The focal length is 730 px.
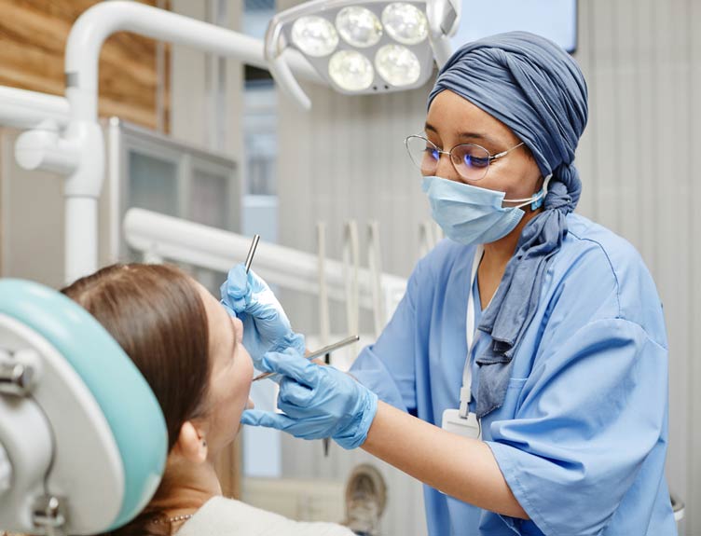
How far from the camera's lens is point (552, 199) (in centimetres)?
125

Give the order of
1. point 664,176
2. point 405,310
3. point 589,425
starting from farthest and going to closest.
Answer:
point 664,176 → point 405,310 → point 589,425

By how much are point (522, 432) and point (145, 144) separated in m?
1.75

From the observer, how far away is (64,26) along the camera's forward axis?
2707mm

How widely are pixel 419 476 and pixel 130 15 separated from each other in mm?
1176

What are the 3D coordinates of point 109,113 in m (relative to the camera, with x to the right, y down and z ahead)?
(-0.96, -0.62, 2.93)

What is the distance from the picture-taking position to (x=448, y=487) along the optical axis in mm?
1037

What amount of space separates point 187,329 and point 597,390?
0.57 m

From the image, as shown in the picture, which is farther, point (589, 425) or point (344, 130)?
point (344, 130)

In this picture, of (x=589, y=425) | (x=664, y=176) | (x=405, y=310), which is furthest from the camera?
(x=664, y=176)

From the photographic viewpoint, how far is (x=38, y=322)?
559 mm

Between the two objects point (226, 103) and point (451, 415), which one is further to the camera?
point (226, 103)

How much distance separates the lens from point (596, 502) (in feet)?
3.35

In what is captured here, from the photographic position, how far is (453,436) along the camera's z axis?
1049 millimetres

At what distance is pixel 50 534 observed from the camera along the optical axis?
1.97ft

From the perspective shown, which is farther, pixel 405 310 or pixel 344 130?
pixel 344 130

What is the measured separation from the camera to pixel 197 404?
2.83 feet

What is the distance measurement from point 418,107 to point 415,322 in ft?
6.16

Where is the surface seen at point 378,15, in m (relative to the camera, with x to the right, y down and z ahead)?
(0.06, -0.51, 1.47)

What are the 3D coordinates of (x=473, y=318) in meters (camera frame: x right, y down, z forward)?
(0.22, 0.09, 1.29)

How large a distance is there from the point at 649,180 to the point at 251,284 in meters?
2.23

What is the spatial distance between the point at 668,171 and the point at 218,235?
6.18 ft

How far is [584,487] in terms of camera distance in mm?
1002
